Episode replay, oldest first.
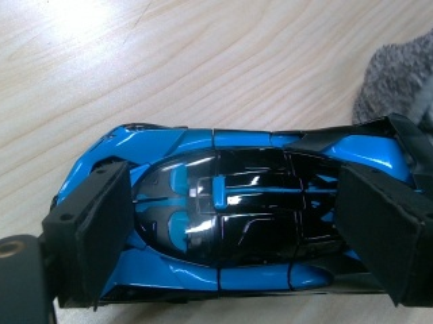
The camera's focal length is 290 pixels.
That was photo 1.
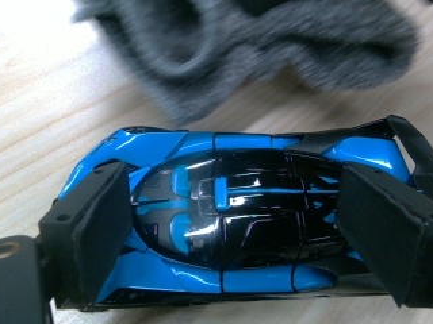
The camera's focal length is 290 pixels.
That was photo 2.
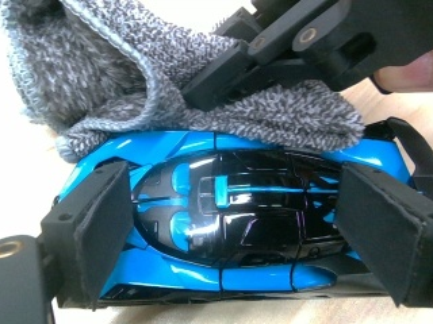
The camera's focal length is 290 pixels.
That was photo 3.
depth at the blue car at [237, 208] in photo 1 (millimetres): 87
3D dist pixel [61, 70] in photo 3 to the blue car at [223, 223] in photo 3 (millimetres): 86
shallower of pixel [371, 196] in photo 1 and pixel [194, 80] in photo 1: pixel [371, 196] in photo 1
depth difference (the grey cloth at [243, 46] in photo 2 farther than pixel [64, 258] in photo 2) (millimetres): 60
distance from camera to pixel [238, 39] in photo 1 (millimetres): 182
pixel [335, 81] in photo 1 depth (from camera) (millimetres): 175
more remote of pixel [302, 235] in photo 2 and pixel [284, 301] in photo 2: pixel [284, 301] in photo 2
